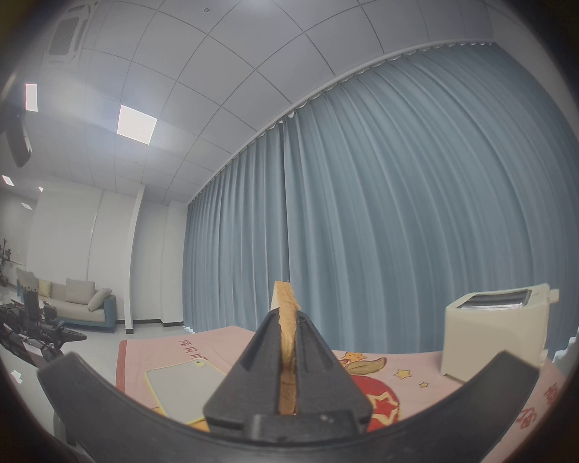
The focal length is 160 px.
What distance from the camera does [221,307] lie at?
1.737 metres

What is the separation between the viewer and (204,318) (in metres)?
2.016

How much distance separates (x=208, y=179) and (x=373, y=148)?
2832 millimetres

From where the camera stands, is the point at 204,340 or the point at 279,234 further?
the point at 279,234

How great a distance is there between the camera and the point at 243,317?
56.88 inches

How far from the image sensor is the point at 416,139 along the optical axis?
0.741 metres

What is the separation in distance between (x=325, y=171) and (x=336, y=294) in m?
0.892

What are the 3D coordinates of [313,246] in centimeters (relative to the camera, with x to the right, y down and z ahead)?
(16.2, 10.9, 108.4)

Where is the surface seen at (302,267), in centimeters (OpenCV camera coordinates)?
(8.9, 26.4, 112.7)

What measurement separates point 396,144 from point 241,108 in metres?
1.705

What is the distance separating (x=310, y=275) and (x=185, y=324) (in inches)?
125.33

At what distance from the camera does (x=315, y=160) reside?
126.5cm

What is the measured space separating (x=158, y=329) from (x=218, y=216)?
2553mm

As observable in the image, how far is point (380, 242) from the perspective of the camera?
2.699ft

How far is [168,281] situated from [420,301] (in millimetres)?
3920

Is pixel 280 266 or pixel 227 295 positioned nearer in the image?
pixel 280 266

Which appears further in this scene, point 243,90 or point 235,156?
point 235,156

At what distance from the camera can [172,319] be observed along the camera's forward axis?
251.6cm

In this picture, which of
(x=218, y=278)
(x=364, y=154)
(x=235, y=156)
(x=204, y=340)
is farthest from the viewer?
(x=235, y=156)

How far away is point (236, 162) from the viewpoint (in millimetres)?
2174

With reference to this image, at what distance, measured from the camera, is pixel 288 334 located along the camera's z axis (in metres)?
0.070

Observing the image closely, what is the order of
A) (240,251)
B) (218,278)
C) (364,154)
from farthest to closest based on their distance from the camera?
(218,278) → (240,251) → (364,154)

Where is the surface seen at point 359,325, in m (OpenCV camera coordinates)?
(0.413, 0.564, 0.800)
